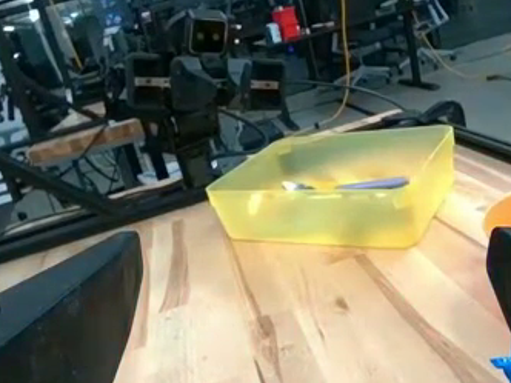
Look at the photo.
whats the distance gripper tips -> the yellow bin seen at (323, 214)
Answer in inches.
16.0 inches.
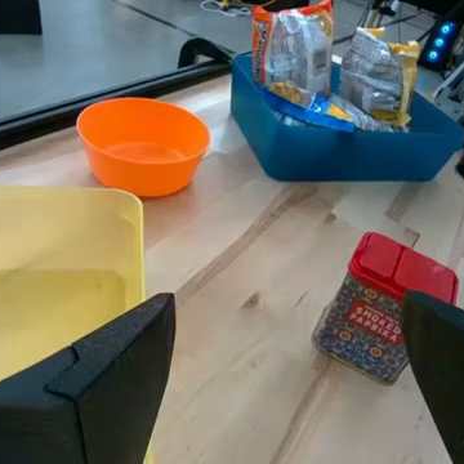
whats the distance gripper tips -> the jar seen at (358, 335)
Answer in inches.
7.3 inches.
